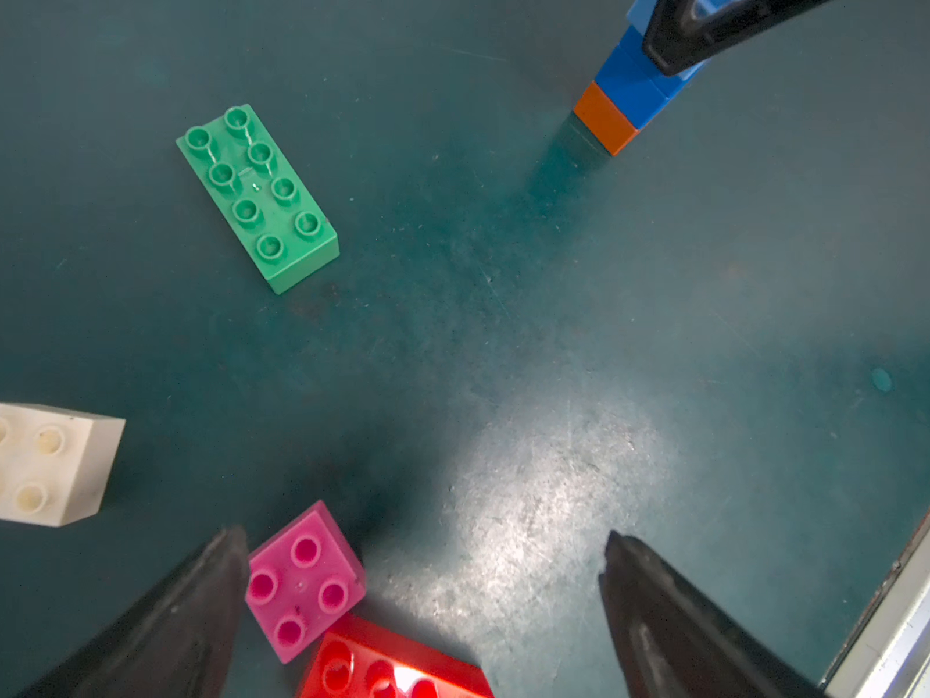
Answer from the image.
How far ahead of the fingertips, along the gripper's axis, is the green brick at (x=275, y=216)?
0.09 metres.
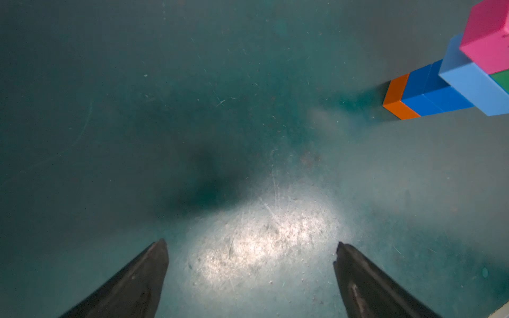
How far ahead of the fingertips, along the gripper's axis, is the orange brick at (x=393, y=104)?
0.12 metres.
